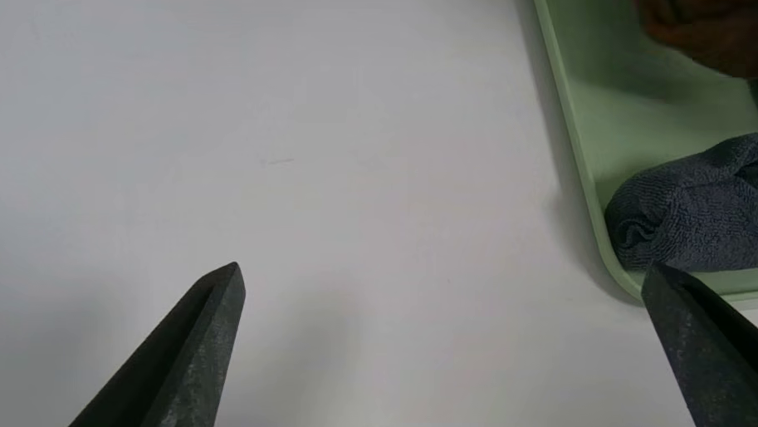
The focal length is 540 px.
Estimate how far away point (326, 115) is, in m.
0.269
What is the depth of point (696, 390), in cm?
9.9
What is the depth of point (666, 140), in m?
0.298
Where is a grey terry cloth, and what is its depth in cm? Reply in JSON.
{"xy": [755, 203], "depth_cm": 23.4}
